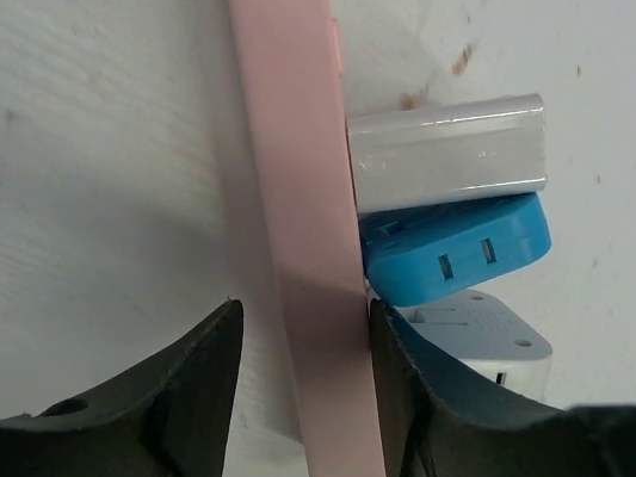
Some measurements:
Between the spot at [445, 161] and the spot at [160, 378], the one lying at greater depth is the spot at [445, 161].
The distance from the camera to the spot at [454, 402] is 7.4 cm.
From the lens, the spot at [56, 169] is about 14.9 cm away.
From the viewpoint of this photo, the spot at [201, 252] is 16.9 cm away.
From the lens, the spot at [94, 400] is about 7.8 cm away.
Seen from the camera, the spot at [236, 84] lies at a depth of 16.2 cm.
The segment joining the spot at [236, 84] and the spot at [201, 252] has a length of 6.1 cm.
